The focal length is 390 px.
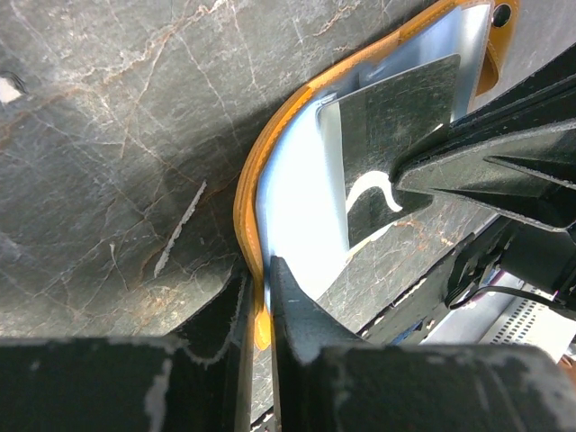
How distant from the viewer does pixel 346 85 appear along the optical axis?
0.450 feet

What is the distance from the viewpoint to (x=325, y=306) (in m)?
0.22

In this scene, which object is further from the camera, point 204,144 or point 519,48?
point 519,48

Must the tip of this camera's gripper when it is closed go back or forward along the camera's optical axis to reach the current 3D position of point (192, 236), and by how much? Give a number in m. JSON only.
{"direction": "back", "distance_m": 0.024}

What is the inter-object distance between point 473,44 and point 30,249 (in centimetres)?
17.5

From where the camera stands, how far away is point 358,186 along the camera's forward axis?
0.17 meters

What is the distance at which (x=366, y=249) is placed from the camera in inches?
8.66

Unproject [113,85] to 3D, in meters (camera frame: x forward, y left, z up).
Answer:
(0.087, 0.040, 0.030)

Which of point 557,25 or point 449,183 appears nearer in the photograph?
point 449,183

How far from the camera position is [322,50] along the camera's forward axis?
0.13 metres

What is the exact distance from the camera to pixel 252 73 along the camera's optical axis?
4.39 inches

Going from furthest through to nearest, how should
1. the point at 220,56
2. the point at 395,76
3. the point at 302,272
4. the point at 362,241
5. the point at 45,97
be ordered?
1. the point at 362,241
2. the point at 302,272
3. the point at 395,76
4. the point at 220,56
5. the point at 45,97

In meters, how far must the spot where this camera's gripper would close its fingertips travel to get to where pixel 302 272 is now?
0.03

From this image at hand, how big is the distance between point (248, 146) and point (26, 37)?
6.6 cm

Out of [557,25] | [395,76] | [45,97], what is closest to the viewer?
[45,97]

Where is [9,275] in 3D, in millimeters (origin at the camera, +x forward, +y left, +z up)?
(90, 67, -14)

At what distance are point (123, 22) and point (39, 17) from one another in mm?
17

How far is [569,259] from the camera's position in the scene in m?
0.36

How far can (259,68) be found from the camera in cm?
11.3

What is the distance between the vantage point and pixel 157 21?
0.284ft

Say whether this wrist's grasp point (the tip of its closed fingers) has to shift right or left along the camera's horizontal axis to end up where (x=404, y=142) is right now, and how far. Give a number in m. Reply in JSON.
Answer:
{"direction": "right", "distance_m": 0.058}

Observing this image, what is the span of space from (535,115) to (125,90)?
144 mm

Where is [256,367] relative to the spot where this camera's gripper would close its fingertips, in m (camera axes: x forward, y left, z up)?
(0.048, 0.006, -0.058)

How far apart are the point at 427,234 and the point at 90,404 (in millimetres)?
273

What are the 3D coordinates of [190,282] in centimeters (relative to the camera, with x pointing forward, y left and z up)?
(13.4, 3.4, -2.3)

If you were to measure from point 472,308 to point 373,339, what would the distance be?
0.30 meters

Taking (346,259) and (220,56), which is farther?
(346,259)
